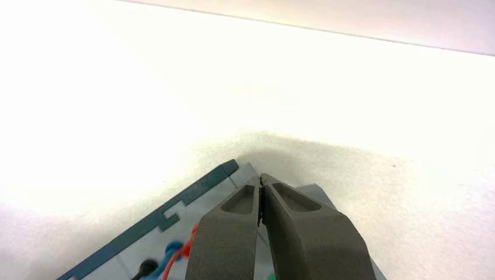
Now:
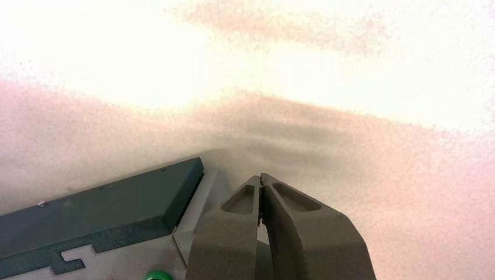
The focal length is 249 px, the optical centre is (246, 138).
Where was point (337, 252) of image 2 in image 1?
on the gripper
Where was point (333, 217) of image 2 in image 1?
on the gripper
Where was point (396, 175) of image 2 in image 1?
out of view
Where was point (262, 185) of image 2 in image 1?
on the gripper
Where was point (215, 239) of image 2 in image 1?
on the gripper
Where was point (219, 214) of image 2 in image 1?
on the gripper
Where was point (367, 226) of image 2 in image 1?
out of view
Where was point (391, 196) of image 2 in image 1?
out of view
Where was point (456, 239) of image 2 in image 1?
out of view
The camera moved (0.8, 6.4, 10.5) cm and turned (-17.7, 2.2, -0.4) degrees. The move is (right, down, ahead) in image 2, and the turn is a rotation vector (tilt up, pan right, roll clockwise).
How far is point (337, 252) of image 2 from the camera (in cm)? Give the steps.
Same point in image 1: it moves with the camera, so can't triangulate
Estimated depth ≈ 7.0 cm
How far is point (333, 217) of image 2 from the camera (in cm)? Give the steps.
Same point in image 1: it moves with the camera, so can't triangulate
Estimated depth ≈ 8.3 cm
